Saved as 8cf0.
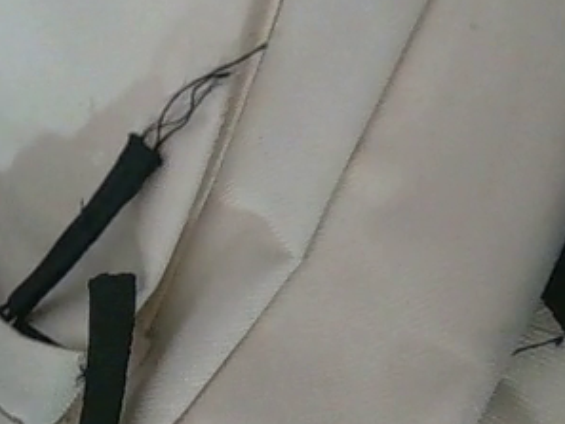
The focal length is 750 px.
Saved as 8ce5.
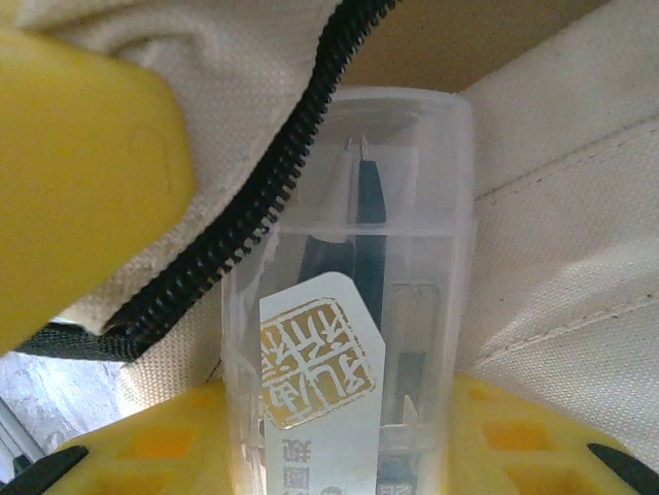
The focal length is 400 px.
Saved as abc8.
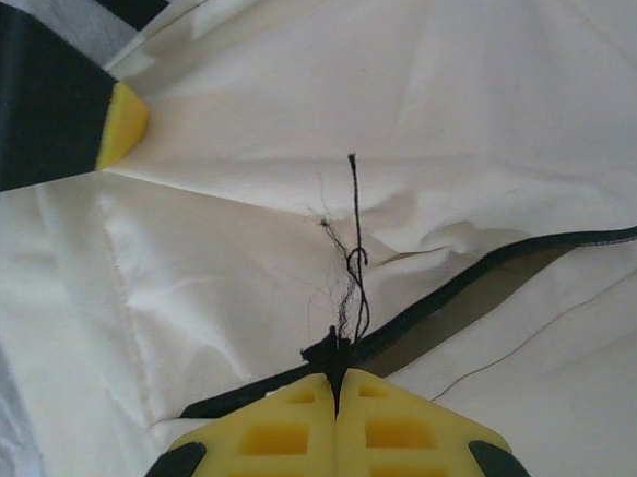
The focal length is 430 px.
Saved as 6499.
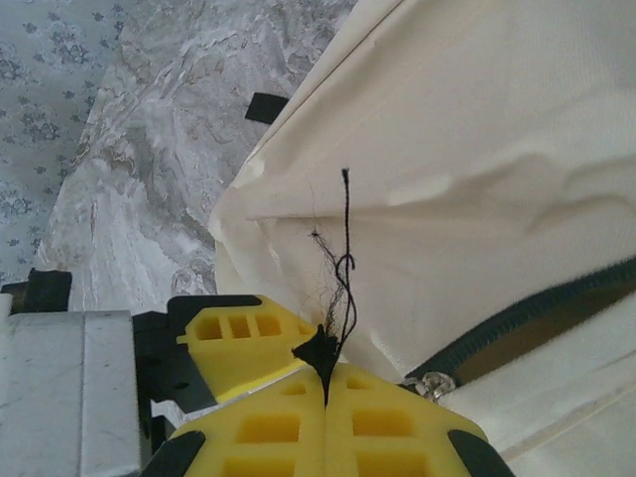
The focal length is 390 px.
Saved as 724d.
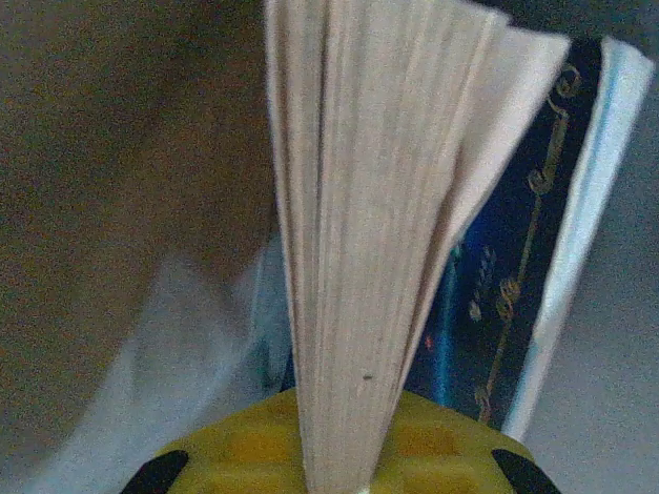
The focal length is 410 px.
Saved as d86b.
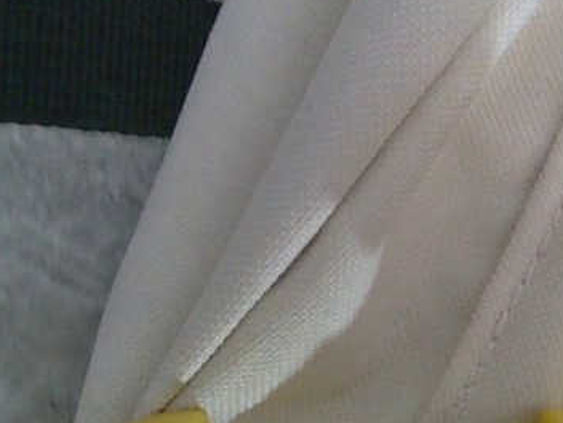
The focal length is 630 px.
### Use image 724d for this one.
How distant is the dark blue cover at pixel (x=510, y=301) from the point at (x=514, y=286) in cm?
0.4cm

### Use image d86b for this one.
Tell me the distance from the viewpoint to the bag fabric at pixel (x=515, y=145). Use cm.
9.1cm

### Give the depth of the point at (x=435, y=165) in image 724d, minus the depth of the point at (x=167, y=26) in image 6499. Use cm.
-41.2cm

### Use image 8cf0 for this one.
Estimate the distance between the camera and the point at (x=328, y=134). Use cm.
14.2cm

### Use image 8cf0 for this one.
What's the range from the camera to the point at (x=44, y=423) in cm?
15.5cm

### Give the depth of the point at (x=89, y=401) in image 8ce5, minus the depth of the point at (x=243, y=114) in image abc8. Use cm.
14.8cm

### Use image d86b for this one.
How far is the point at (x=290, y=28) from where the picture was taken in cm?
9.5cm

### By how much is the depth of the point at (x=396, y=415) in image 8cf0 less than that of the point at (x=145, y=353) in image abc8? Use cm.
5.8cm

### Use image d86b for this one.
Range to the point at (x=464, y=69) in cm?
8.7cm

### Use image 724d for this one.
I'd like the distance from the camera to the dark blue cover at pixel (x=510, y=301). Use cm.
11.8cm

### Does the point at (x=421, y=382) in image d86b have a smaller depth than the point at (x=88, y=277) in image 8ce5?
no

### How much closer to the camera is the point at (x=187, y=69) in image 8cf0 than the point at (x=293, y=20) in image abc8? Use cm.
3.6cm

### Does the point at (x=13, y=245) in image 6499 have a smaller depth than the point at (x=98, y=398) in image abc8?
no

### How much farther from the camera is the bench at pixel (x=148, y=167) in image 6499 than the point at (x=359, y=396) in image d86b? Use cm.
33.6cm

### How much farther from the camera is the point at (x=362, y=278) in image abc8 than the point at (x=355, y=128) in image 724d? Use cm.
13.7cm

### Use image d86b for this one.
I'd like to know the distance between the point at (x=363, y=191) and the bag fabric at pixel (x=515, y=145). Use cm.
2.5cm

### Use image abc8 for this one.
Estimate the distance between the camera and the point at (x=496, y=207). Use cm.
17.4cm

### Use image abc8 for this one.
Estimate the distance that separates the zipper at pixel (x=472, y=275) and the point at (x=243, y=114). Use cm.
12.3cm

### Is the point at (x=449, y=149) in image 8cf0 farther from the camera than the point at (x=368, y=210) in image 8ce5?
yes

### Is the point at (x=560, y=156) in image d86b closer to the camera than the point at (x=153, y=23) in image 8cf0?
yes

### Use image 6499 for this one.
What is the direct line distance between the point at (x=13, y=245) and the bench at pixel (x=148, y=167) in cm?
30.3cm

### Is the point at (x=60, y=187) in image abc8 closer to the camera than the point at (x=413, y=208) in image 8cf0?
no

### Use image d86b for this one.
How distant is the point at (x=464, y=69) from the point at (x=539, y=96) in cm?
1.4cm

